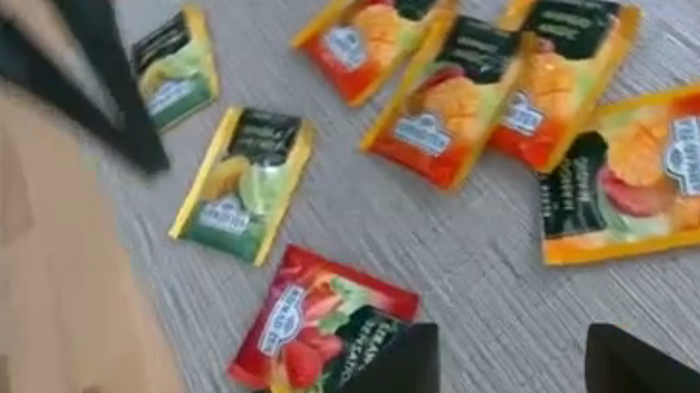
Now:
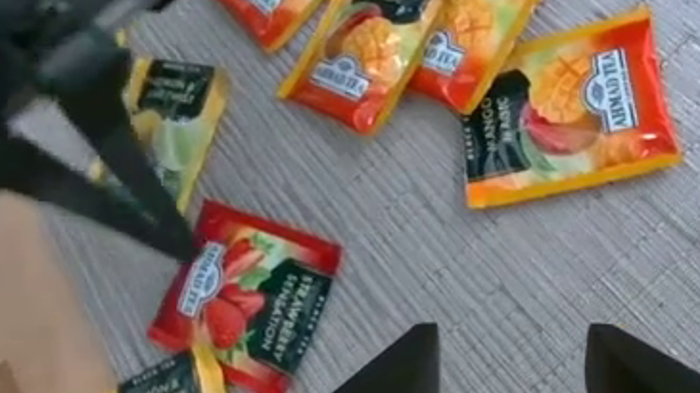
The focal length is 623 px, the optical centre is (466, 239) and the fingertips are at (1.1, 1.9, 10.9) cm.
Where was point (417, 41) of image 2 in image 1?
[497, 100]
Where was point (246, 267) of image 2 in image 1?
[325, 311]
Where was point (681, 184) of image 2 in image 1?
out of view
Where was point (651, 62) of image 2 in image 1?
out of view
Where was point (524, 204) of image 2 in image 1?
[601, 263]
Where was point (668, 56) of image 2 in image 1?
out of view
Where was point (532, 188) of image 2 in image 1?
[608, 249]
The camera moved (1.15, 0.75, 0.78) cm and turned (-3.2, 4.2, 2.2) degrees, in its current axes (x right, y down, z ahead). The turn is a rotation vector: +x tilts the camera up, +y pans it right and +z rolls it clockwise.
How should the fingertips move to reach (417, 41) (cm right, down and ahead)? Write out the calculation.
Match in image 1: (497, 100)
Lens distortion: small
Without the rotation = (497, 100) rotated by (3.2, -4.2, -2.2) degrees = (445, 63)
Disparity in x = 445 - 417 = 28 px
Pixels from centre = 445 - 466 = -21 px
Depth = (focal length * move right - pixels from centre * move ahead) / disparity = (623 * 1.15 - (-21) * 0.78) / 28 = (716.45 - (-16.38)) / 28 = 732.83 / 28 = 26.2 cm
Right of the camera = (x - centre x) * depth / focal length = (417 - 466) * 26.2 / 623 = -2.1 cm
Down from the camera = (y - centre y) * depth / focal length = (41 - 239) * 26.2 / 623 = -8.3 cm
Offset = (right, down, depth) - fingertips = (-2.1, -8.3, 26.2) - (1.1, 1.9, 10.9) = (-3.2, -10.2, 15.3) cm
Between the fingers? no
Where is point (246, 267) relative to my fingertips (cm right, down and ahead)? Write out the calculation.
Match in image 1: (325, 311)
Lens distortion: small
Without the rotation = (325, 311) rotated by (3.2, -4.2, -2.2) degrees = (279, 283)
Disparity in x = 279 - 246 = 33 px
Pixels from centre = 279 - 466 = -187 px
Depth = (focal length * move right - pixels from centre * move ahead) / disparity = (623 * 1.15 - (-187) * 0.78) / 33 = (716.45 - (-145.86)) / 33 = 862.31 / 33 = 26.1 cm
Right of the camera = (x - centre x) * depth / focal length = (246 - 466) * 26.1 / 623 = -9.2 cm
Down from the camera = (y - centre y) * depth / focal length = (267 - 239) * 26.1 / 623 = 1.2 cm
Offset = (right, down, depth) - fingertips = (-9.2, 1.2, 26.1) - (1.1, 1.9, 10.9) = (-10.3, -0.7, 15.2) cm
Between the fingers? no
